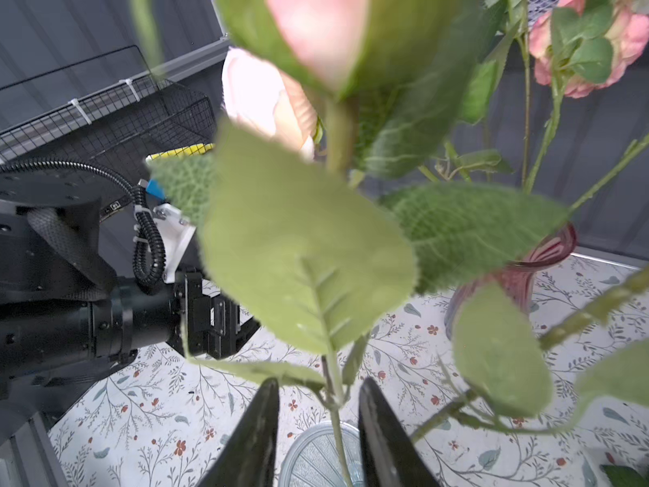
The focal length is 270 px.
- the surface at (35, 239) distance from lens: 15.4 cm.
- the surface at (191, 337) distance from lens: 22.2 cm.
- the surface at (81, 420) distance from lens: 47.3 cm.
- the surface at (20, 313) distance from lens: 17.0 cm.
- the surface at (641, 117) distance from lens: 37.2 cm.
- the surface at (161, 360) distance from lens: 52.1 cm.
